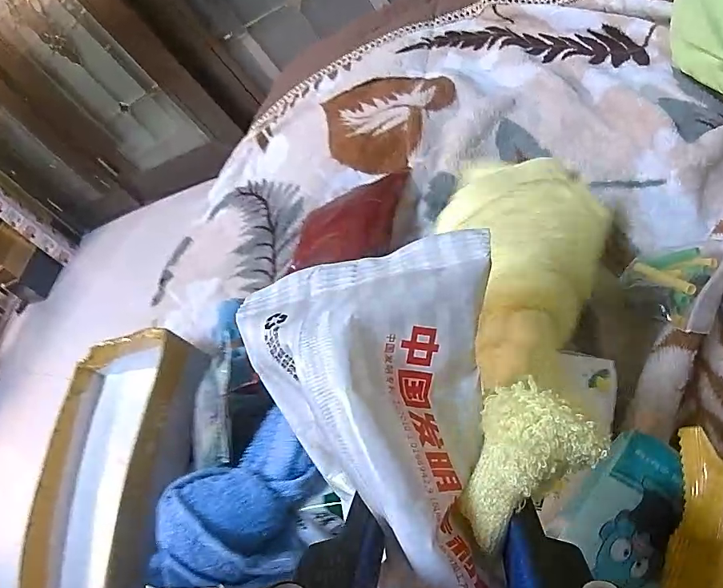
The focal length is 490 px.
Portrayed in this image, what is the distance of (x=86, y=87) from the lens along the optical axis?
140.0 cm

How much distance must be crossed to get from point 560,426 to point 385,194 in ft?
0.685

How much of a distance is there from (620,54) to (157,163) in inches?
67.40

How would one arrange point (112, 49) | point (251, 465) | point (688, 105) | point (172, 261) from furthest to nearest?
point (112, 49), point (172, 261), point (688, 105), point (251, 465)

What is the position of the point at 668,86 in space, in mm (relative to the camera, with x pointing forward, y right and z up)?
(251, 186, 142)

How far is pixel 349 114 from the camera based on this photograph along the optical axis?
40.0 cm

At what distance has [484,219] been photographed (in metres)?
0.198

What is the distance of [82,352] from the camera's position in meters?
1.583

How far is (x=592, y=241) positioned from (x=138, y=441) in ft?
0.850

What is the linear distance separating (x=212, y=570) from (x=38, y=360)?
2.242 m

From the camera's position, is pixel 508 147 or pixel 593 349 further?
pixel 508 147

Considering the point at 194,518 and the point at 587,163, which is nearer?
the point at 194,518

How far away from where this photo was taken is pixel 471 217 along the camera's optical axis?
0.204 metres

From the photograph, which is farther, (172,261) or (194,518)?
(172,261)

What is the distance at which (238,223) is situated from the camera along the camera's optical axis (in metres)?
0.406

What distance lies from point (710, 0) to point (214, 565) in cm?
41.6

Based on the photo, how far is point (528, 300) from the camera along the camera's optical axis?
158mm

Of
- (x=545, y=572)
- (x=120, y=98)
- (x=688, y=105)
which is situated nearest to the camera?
(x=545, y=572)

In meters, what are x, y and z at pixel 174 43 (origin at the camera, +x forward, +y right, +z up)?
(1.180, -0.532, 0.703)

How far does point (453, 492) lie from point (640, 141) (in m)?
0.227

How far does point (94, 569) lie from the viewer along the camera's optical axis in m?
0.300

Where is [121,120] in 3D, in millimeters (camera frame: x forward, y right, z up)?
(1522, -852, 630)

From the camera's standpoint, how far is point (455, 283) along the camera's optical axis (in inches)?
4.68
